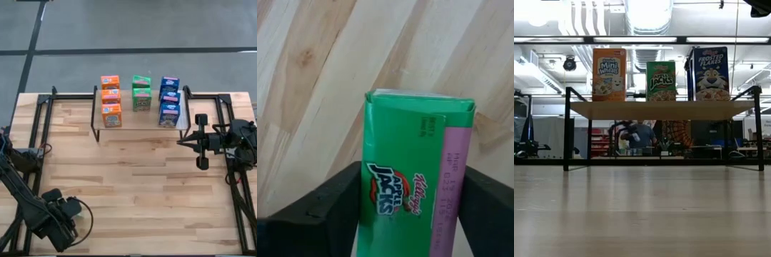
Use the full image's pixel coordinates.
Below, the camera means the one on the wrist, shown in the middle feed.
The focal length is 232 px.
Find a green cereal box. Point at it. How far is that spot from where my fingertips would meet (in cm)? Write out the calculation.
Where the fingertips would meet: pixel (407, 171), depth: about 11.0 cm
Green cereal box: pixel (405, 164), depth: about 8.5 cm
Forward = object depth - fingertip depth = 8.5 - 11.0 = -2.5 cm
Right of the fingertips: about -0.3 cm
Down from the fingertips: about -0.7 cm
Distance = sqrt(forward^2 + right^2 + down^2) = sqrt((-2.5)^2 + (-0.3)^2 + (-0.7)^2) = 2.6 cm
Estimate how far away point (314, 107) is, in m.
0.212
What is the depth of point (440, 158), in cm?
8.4
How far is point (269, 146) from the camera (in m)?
0.224
